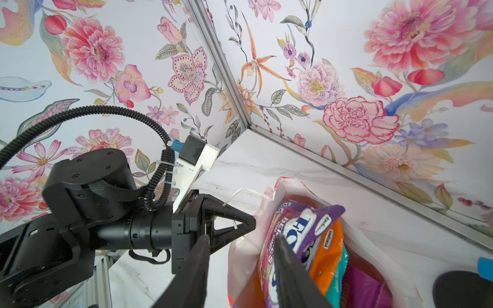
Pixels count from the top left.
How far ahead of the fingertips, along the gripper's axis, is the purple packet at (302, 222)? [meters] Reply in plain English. 0.074m from the fingertips.
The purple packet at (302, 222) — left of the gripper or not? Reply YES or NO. NO
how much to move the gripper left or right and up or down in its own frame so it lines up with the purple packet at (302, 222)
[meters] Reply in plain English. Move 0.072m right and 0.072m down.
